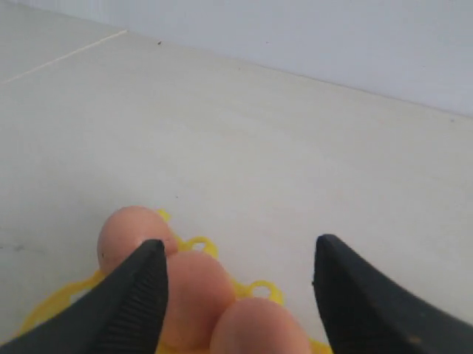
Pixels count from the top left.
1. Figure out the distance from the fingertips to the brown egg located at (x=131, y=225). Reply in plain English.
Straight-line range from the fingertips to the brown egg located at (x=131, y=225): 0.097 m.
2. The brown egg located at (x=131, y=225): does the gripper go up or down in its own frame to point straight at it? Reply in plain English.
To aim directly at the brown egg located at (x=131, y=225), the end effector must shift, in its own frame, down.
